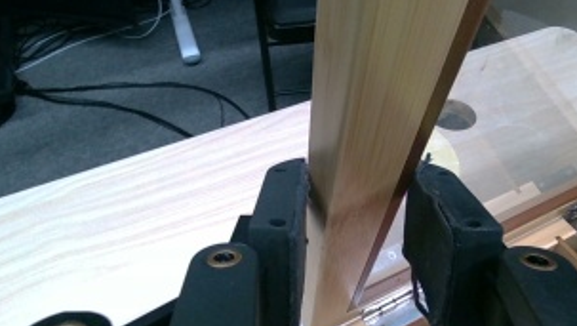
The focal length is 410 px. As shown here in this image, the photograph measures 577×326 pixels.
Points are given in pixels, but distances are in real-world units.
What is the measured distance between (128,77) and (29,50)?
1.668 feet

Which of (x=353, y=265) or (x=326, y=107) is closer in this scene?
(x=326, y=107)

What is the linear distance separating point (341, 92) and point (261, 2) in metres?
1.038

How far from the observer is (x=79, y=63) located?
1.725 m

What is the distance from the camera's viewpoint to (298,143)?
39.5 cm

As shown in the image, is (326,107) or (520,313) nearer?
(520,313)

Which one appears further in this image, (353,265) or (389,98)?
(353,265)

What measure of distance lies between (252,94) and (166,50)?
0.487m

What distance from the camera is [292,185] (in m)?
0.094

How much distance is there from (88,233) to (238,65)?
138.5cm

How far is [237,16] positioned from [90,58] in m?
0.647

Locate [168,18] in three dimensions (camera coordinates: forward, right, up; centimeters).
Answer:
(195.9, -54.2, 66.1)

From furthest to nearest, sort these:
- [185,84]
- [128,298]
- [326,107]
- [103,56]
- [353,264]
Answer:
[103,56] > [185,84] > [128,298] > [353,264] > [326,107]

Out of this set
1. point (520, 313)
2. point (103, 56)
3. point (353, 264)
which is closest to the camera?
point (520, 313)

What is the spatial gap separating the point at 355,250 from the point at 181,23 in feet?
6.218

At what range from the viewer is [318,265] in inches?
5.06

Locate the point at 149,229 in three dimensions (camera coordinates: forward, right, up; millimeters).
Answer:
(338, -110, -53)

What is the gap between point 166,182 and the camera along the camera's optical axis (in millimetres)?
373

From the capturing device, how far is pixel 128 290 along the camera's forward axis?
0.988ft

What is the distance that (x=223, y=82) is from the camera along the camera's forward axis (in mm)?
1579

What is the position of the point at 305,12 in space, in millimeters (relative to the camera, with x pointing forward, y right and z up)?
(1041, 45, 375)

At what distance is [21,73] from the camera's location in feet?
5.578

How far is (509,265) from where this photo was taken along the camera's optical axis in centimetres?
6.4
